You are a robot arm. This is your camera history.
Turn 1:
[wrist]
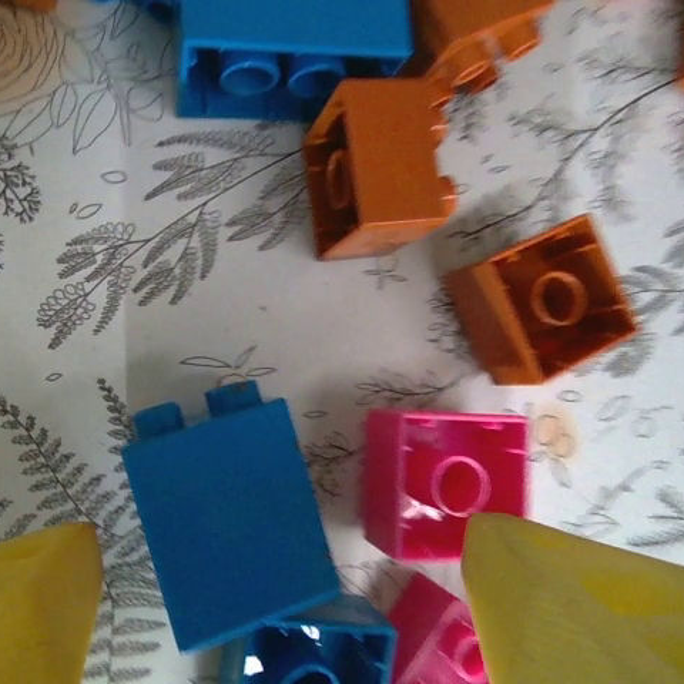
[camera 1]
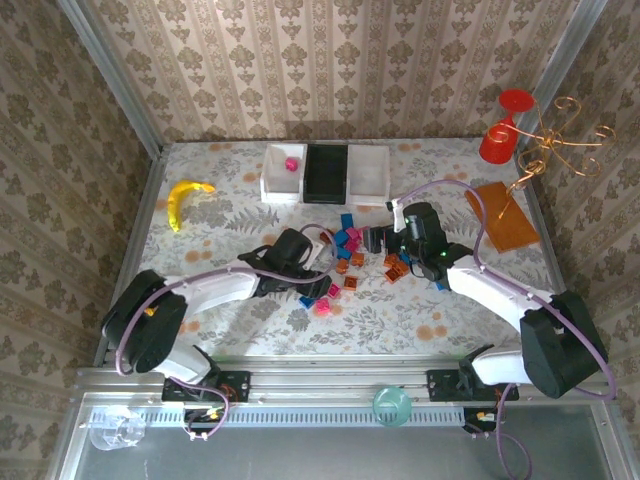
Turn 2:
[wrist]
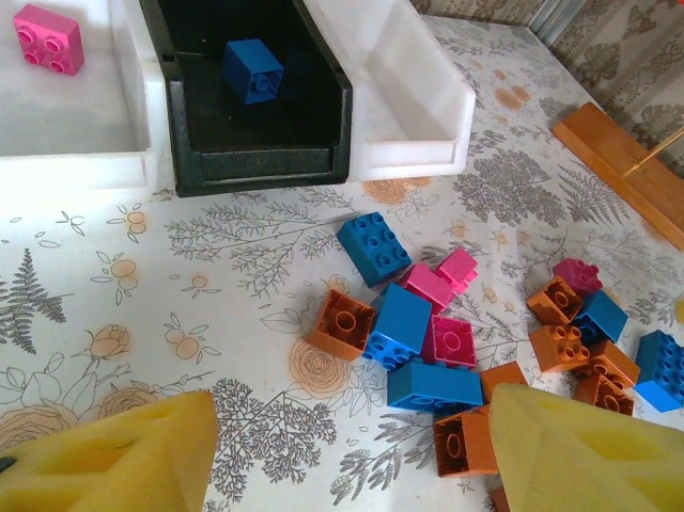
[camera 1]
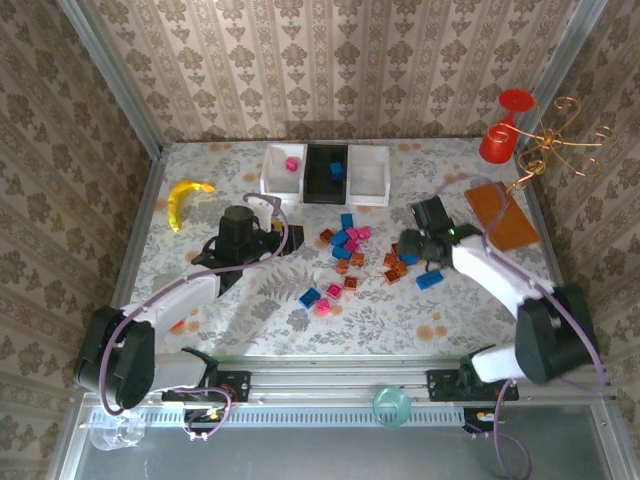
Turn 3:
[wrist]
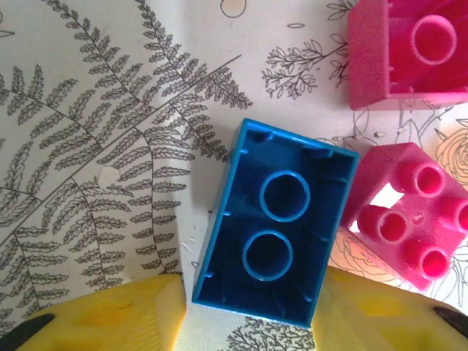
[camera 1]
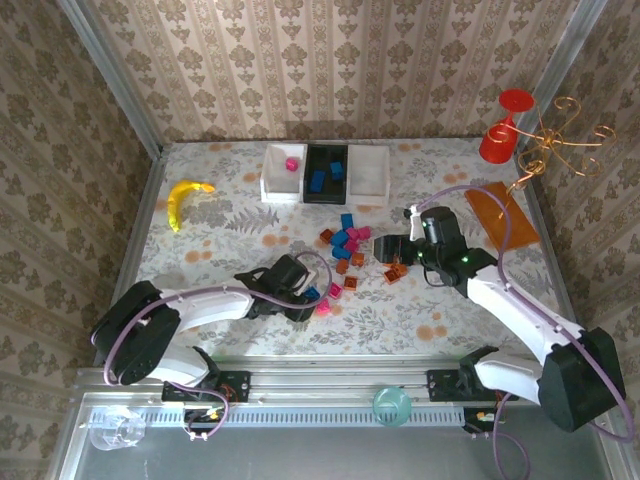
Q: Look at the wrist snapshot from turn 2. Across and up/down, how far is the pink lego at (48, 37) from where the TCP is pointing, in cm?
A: 19.9 centimetres left and 8.3 centimetres up
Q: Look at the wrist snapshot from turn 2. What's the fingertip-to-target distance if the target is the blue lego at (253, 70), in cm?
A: 30.2 centimetres
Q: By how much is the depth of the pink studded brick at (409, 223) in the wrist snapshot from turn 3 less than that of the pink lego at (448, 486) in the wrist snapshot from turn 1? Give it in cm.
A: 4.4 centimetres
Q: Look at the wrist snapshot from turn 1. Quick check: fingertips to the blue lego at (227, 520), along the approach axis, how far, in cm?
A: 0.7 centimetres
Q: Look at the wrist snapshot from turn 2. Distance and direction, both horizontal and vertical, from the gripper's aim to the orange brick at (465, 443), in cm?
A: 6.4 centimetres right and 12.2 centimetres down
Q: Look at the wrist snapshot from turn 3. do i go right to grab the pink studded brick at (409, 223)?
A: yep
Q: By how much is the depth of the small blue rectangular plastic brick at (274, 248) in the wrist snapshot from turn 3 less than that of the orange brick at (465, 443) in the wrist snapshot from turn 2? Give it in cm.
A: 14.8 centimetres
